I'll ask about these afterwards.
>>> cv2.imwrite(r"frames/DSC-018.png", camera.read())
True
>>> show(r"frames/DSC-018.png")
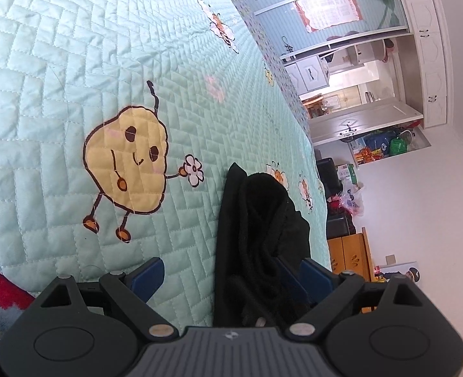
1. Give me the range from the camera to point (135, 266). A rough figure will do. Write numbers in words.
One hundred thirty millimetres.
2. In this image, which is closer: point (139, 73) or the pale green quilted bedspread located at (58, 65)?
The pale green quilted bedspread located at (58, 65).
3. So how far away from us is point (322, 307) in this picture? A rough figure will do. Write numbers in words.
Sixty-six millimetres.
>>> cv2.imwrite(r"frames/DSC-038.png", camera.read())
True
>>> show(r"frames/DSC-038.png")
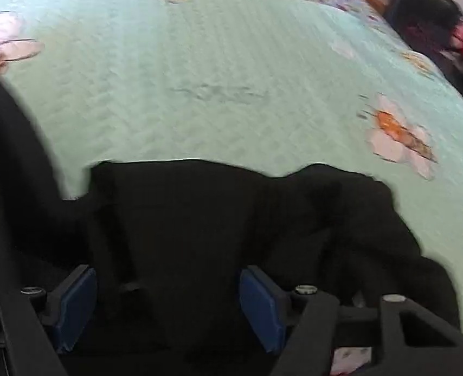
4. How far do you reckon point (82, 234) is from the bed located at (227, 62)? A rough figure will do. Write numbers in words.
Three hundred sixty-three millimetres.
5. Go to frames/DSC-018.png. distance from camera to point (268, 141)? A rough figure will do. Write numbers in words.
Four hundred ninety-eight millimetres.
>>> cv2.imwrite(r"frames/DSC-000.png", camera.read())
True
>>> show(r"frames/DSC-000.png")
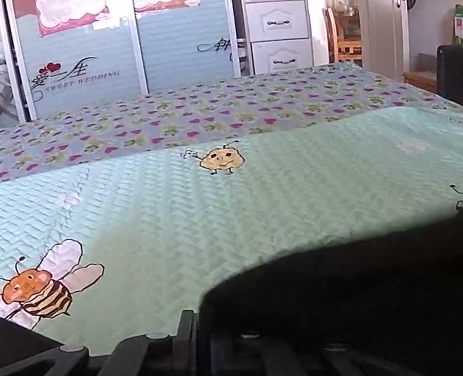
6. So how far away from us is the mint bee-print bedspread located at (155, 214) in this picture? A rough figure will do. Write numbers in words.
Four hundred ninety-eight millimetres.
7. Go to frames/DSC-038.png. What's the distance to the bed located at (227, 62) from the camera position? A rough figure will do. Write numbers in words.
Four hundred ninety-nine millimetres.
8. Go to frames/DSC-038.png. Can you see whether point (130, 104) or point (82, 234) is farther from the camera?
Point (130, 104).
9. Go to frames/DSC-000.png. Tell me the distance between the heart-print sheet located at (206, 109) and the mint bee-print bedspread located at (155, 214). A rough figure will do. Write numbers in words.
Five hundred seventy-seven millimetres.
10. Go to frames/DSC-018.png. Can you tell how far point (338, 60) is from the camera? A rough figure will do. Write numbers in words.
Two thousand two hundred sixty millimetres.
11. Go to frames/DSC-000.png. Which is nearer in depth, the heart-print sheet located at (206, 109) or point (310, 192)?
Point (310, 192).
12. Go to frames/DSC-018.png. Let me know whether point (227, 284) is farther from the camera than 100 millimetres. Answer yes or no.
Yes.
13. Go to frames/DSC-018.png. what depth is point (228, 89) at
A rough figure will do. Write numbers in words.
Three hundred sixty-nine millimetres.
